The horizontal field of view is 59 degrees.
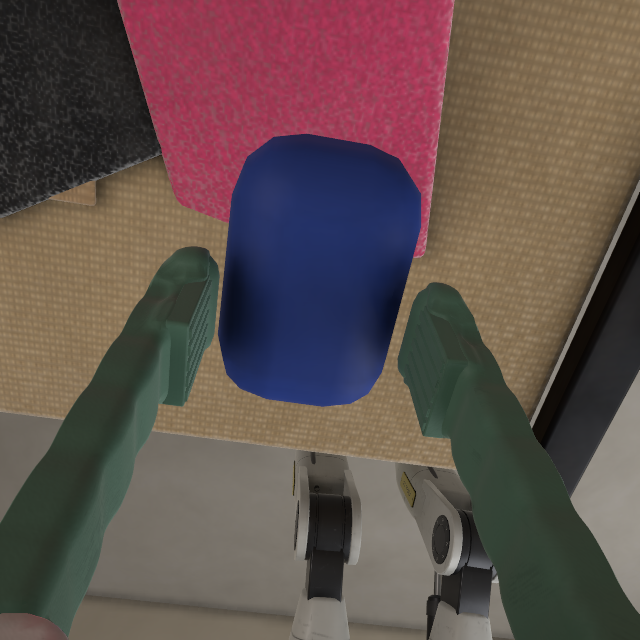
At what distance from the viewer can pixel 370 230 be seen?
16.0 centimetres

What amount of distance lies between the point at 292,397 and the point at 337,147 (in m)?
0.08

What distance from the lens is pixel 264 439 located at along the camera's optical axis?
1.339 feet

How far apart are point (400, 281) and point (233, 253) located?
0.05m

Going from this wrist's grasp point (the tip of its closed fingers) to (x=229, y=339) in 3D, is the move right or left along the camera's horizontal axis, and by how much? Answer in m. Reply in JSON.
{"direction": "left", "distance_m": 0.027}

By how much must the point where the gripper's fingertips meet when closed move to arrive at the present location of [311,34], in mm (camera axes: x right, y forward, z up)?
(-1, 66, 121)

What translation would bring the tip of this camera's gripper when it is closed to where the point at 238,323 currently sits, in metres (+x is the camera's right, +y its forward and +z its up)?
(-0.023, 0.002, -0.002)

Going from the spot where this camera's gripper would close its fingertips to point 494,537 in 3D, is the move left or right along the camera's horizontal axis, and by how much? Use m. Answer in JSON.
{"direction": "right", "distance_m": 0.037}

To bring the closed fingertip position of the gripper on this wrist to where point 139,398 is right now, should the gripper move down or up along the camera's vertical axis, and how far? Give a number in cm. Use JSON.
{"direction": "down", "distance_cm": 1.7}

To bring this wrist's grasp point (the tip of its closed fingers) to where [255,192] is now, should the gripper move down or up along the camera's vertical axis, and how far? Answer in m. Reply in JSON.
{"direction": "up", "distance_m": 0.035}

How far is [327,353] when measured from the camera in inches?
7.02

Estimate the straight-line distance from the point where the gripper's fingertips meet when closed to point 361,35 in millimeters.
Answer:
136

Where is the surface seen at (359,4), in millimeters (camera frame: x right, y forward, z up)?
(16, 231, 128)

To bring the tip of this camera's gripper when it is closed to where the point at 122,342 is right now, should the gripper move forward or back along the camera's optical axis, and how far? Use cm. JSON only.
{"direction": "back", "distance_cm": 5.0}

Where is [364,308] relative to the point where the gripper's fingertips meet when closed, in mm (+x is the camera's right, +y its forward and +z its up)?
(16, -4, 2)

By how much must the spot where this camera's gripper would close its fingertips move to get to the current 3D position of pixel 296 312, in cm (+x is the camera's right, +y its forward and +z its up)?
(-0.5, -0.6, 0.1)

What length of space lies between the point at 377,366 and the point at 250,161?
7.7cm

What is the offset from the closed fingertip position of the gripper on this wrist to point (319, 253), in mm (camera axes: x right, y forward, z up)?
(2, -14, 18)

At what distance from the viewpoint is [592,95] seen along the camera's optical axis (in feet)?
0.96

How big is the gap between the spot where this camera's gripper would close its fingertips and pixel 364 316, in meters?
0.02
